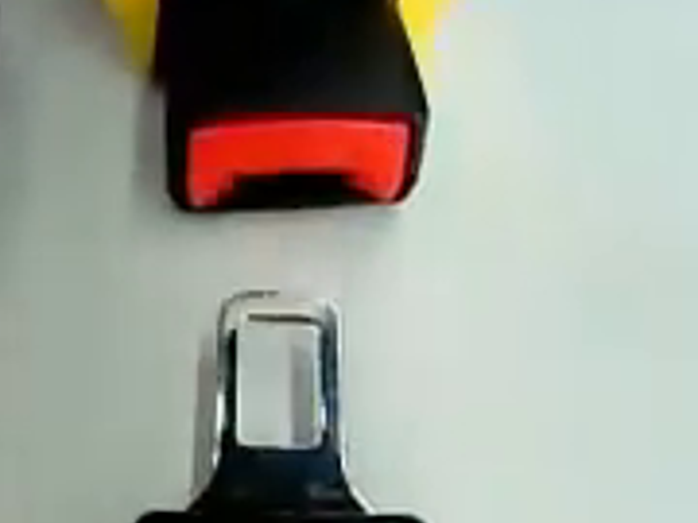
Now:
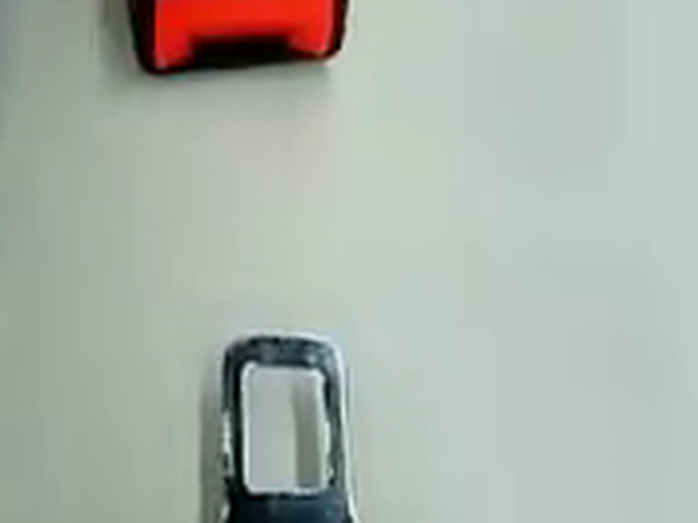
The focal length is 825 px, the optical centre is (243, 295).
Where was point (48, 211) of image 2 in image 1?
[66, 379]
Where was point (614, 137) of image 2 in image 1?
out of view
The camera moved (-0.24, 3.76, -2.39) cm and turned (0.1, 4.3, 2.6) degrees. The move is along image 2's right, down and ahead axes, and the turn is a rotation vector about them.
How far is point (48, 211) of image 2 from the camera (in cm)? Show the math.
In image 1: (66, 379)
Lens distortion: small
With the camera's turn undone = (66, 379) rotated by (-0.1, -4.3, -2.6) degrees = (4, 392)
Shift in y = 392 − 211 = 181 px
Pixels from centre = 392 − 295 = 97 px
Depth = (focal length × move down − pixels from centre × move ahead) ÷ shift = (825 × 3.76 − 97 × (-2.39)) ÷ 181 = (3102 − (-231.83)) ÷ 181 = 3333.83 ÷ 181 = 18.4 cm
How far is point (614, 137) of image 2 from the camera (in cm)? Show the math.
In image 1: out of view, so can't triangulate
Depth ≈ 20.9 cm
